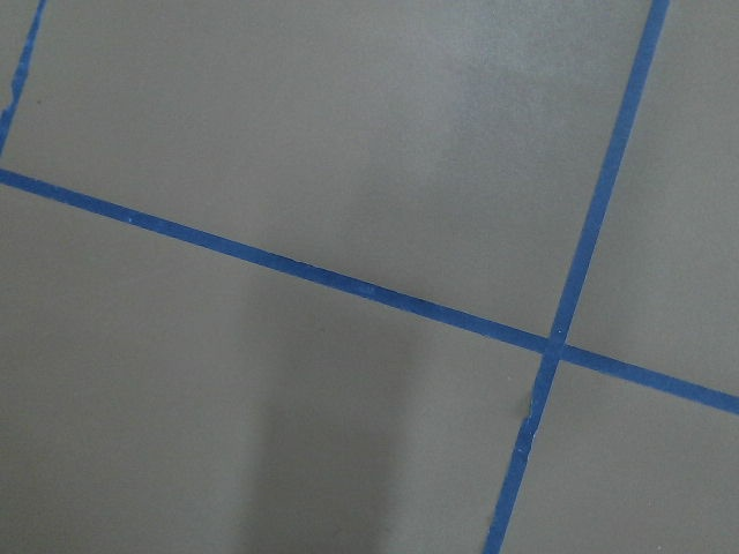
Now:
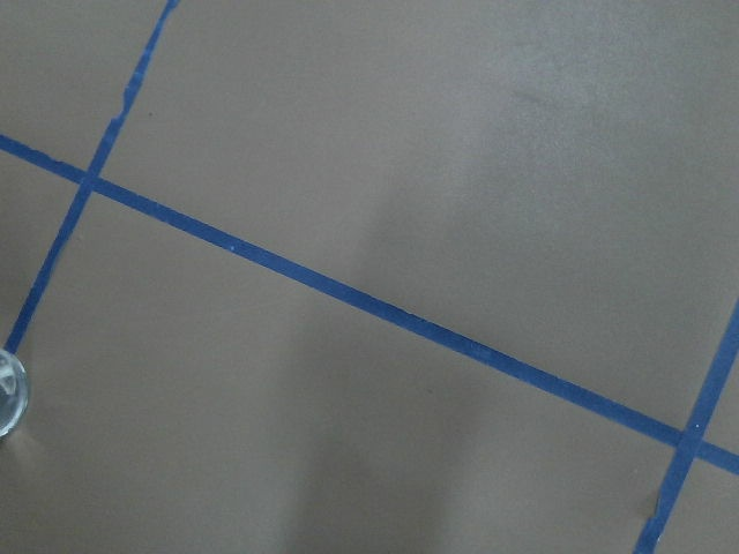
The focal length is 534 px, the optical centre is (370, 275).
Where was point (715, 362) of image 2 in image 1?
[571, 274]
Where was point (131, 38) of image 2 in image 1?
[12, 30]
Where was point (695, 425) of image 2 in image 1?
[558, 331]
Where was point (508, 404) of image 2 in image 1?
[394, 333]
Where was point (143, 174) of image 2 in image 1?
[39, 160]
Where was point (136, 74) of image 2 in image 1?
[21, 64]
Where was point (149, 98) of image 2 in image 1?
[36, 87]
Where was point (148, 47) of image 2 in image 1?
[30, 38]
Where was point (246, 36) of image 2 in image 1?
[121, 17]
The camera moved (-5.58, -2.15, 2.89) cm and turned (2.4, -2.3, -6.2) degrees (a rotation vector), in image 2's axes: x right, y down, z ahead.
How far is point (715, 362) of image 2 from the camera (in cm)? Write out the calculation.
Same point in image 1: (571, 274)
Lens distortion: small
Without the rotation = (571, 274) rotated by (-2.4, 2.3, 6.2) degrees = (594, 320)
Disparity in x = 594 - 715 = -121 px
Pixels from centre = 594 - 370 = 224 px
Depth = (focal length × move right - pixels from centre × move ahead) / disparity = (534 × (-5.58) - 224 × 2.89) / (-121) = (-2979.72 - 647.36) / (-121) = -3627.08 / (-121) = 30.0 cm
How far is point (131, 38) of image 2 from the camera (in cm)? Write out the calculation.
Same point in image 1: (12, 30)
Lens distortion: small
Without the rotation = (12, 30) rotated by (-2.4, 2.3, 6.2) degrees = (74, 28)
Disparity in x = 74 - 131 = -57 px
Pixels from centre = 74 - 370 = -296 px
Depth = (focal length × move right - pixels from centre × move ahead) / disparity = (534 × (-5.58) - (-296) × 2.89) / (-57) = (-2979.72 - (-855.44)) / (-57) = -2124.28 / (-57) = 37.3 cm
